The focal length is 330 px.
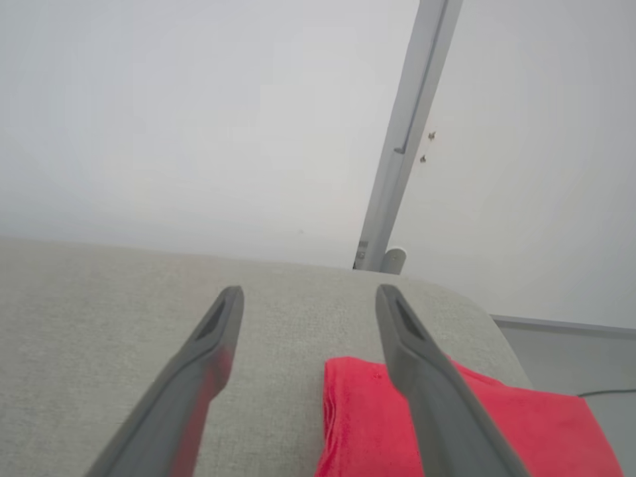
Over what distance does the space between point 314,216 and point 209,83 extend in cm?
25.5

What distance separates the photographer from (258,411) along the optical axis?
254 millimetres

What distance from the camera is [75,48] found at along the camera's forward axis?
38.8 cm

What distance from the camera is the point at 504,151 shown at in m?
0.558

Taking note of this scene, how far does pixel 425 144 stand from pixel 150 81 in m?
0.419

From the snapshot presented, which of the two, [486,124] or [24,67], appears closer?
[24,67]

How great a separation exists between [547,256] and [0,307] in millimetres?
878

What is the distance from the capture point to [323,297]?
0.379 m

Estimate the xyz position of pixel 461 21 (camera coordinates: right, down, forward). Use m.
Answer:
(0.198, -0.300, 0.453)

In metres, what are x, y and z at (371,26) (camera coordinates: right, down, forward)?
(0.068, -0.269, 0.414)

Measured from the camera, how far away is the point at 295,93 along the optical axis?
1.469 ft

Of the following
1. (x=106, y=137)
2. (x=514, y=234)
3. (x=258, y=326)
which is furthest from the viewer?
(x=514, y=234)

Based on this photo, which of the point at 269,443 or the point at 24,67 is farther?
the point at 24,67

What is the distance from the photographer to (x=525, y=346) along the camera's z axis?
30.92 inches

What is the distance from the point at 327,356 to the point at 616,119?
0.623 meters

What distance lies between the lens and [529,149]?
55.9 cm

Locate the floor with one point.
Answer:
[574, 351]

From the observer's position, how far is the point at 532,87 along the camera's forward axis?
1.669 feet
